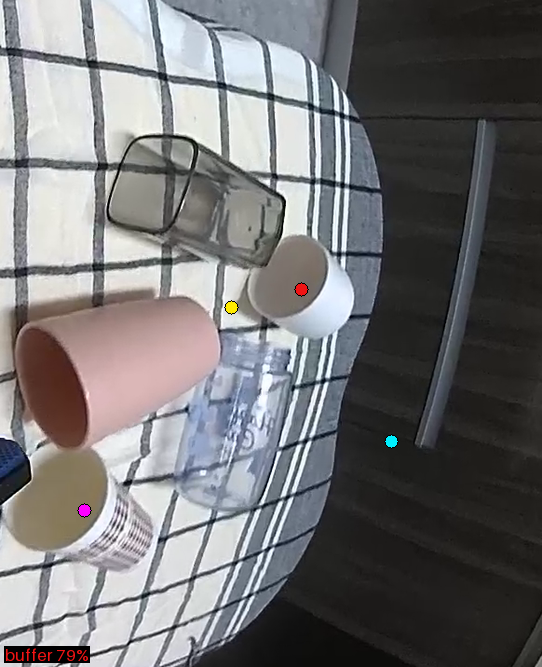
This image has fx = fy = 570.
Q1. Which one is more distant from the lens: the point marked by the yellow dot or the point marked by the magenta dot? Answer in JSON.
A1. {"result": "point marked by the yellow dot"}

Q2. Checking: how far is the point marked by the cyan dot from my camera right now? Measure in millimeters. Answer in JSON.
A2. {"result_mm": 1057}

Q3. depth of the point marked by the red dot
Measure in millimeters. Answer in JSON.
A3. {"result_mm": 416}

